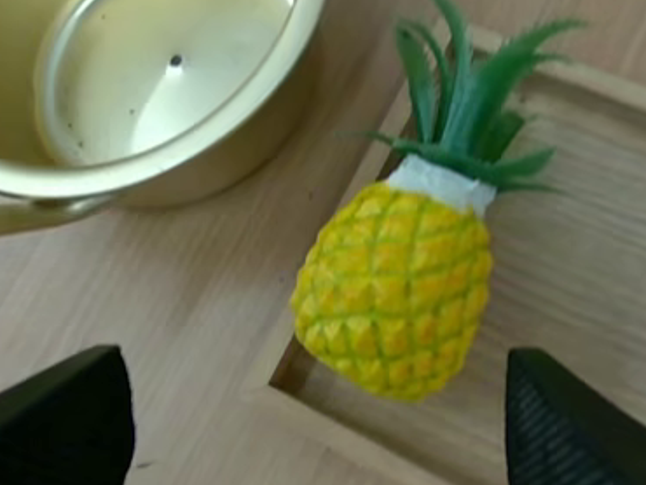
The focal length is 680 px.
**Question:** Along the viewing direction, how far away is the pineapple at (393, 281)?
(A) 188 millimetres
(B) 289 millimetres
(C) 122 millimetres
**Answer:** A

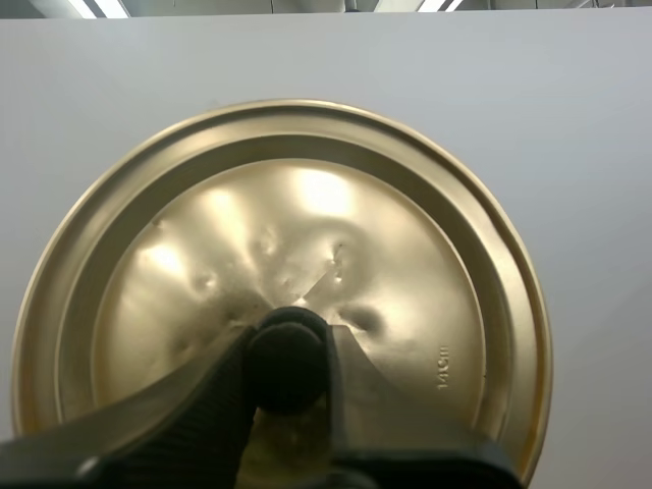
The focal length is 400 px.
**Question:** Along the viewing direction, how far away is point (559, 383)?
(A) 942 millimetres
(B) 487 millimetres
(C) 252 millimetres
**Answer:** B

